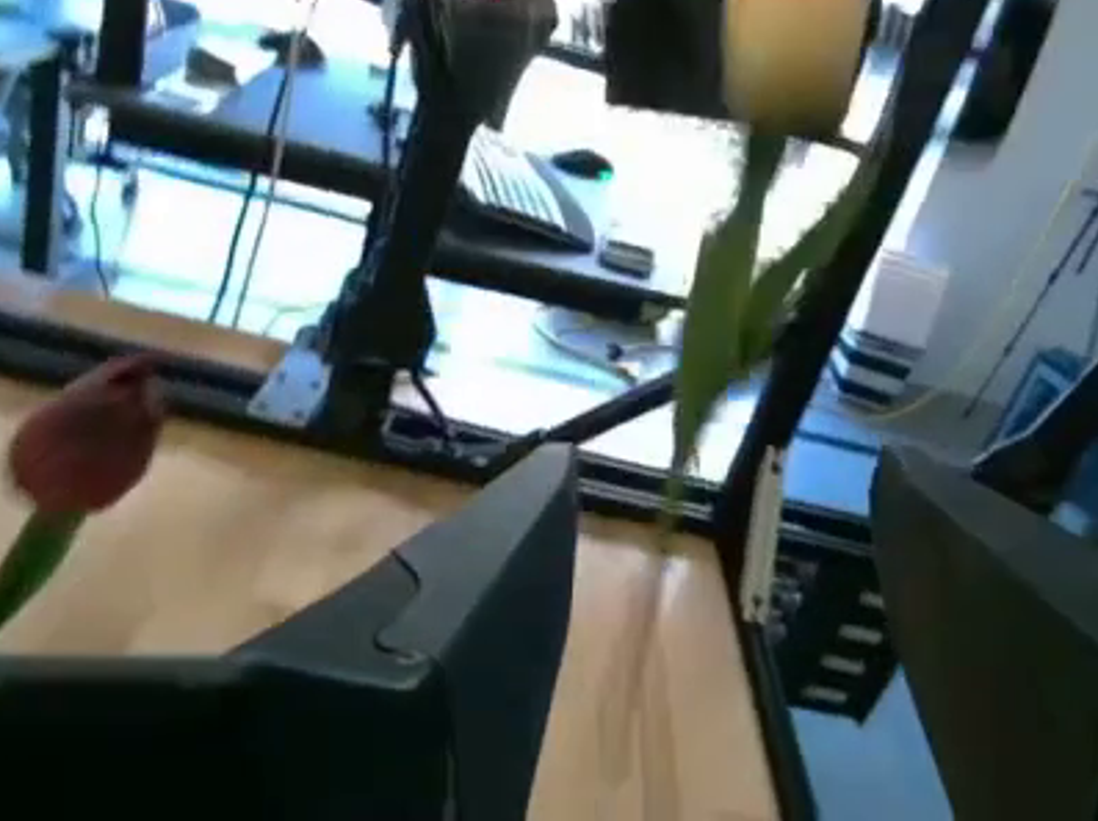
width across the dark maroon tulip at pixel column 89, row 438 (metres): 0.044
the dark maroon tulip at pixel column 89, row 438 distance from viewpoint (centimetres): 23.6
